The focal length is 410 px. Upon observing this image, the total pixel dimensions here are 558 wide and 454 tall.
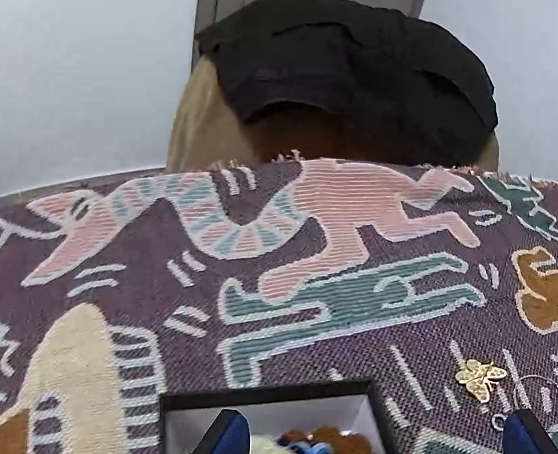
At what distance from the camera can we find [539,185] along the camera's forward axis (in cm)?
53.2

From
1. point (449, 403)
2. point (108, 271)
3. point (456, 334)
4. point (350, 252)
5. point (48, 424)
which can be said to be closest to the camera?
point (48, 424)

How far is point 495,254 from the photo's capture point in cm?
37.3

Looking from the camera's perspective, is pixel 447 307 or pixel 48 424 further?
pixel 447 307

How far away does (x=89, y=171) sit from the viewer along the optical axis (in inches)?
63.54

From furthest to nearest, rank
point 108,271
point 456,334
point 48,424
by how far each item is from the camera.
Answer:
point 108,271, point 456,334, point 48,424

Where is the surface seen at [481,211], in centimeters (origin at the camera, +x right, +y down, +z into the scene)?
(22.7, -2.3, 42.9)

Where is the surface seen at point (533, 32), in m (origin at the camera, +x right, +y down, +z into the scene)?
(0.711, -0.639, 0.978)

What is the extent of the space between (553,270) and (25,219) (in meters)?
0.528

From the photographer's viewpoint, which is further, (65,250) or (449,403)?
(65,250)

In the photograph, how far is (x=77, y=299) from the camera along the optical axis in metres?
0.287

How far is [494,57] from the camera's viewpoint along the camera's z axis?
1.154 metres

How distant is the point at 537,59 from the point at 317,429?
4.085 feet

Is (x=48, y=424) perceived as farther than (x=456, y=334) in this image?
No

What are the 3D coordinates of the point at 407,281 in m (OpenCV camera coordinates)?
(0.107, 0.044, 0.327)

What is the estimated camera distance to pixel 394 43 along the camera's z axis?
0.586 metres

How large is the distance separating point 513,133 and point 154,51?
1280 mm

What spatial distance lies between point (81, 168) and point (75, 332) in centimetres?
154.0

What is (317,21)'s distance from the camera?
21.83 inches

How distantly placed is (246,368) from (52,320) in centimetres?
15.4

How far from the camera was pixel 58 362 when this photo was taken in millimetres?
241

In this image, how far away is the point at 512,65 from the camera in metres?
1.084

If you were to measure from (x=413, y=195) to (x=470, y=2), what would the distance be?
1.248 metres
